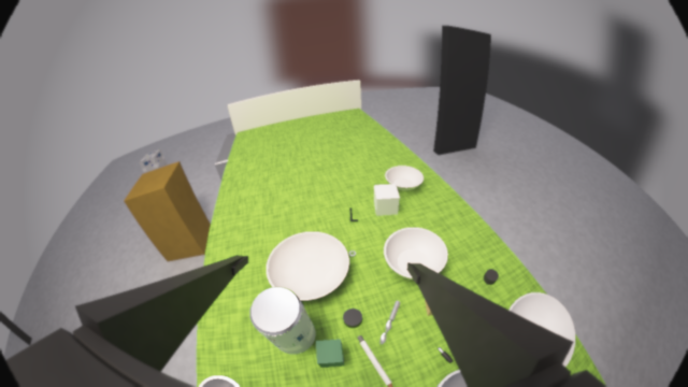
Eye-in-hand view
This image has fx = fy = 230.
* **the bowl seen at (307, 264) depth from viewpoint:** 45.4 centimeters
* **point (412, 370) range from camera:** 27.7 centimeters
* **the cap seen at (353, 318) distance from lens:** 34.7 centimeters
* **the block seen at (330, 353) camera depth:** 28.3 centimeters
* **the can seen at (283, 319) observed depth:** 26.0 centimeters
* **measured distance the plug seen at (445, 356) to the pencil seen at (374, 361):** 11.2 centimeters
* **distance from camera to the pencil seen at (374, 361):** 29.0 centimeters
